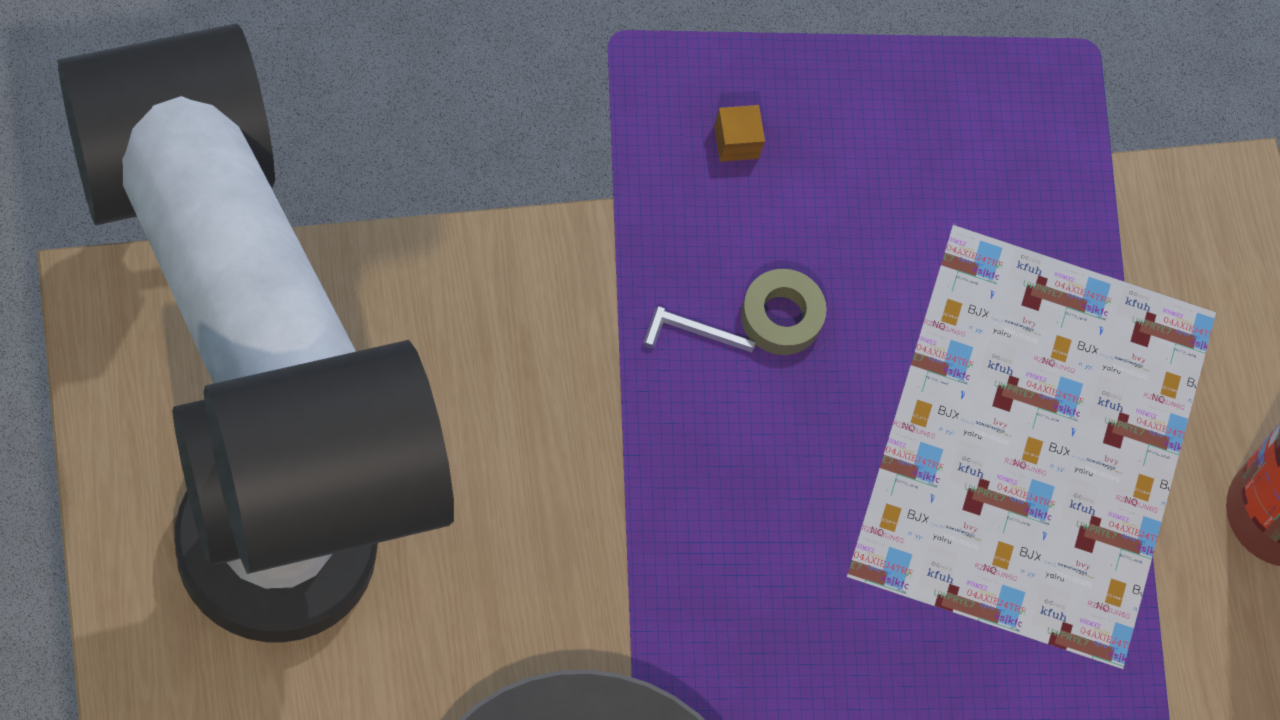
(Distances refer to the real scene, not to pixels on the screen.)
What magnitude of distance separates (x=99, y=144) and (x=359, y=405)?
34.6 cm

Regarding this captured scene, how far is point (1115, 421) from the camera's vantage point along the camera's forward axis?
2368 millimetres

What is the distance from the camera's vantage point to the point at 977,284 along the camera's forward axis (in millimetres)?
2397

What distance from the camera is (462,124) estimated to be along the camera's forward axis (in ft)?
10.188

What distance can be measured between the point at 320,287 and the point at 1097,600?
71.8cm

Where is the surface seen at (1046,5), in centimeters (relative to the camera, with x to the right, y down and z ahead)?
(41.3, -36.0, 322.9)

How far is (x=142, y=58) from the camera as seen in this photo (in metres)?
2.013

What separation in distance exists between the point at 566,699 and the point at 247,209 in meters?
0.487

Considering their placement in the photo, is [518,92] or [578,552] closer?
[578,552]

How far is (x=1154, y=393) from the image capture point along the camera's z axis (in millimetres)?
2380

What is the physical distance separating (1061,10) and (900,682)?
1.146 metres

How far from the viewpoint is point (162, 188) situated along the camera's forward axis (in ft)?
6.362

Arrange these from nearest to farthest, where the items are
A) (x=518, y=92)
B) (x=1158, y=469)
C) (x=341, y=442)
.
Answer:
(x=341, y=442) → (x=1158, y=469) → (x=518, y=92)

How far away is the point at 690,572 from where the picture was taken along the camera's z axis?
7.502 feet

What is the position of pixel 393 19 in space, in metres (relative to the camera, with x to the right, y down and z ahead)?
(-0.243, -0.336, 3.140)

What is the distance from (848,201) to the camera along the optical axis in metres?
2.412

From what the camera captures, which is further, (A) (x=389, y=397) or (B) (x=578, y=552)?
(B) (x=578, y=552)
